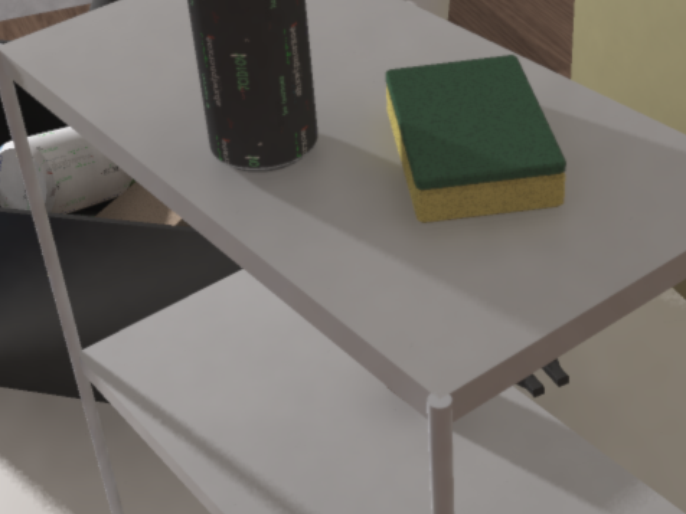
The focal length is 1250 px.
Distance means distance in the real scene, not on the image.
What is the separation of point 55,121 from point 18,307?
310mm

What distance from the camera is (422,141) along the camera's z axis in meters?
0.560

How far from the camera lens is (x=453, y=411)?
47.3 cm

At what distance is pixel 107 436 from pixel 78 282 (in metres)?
0.155

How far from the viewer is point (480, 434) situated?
2.557 ft

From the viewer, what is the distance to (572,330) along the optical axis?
1.637 feet

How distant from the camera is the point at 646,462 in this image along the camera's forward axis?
109.3 cm

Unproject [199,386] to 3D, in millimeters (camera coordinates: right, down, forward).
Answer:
(-95, 86, 830)

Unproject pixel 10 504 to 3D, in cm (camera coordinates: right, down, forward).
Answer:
(-29.4, 22.0, 109.8)

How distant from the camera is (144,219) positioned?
4.001ft

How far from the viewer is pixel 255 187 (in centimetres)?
58.4

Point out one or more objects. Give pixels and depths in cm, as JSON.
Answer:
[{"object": "jar", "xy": [59, 173], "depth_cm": 118.4}, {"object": "sponge", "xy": [473, 140], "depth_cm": 55.8}]

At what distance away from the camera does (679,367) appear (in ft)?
3.883
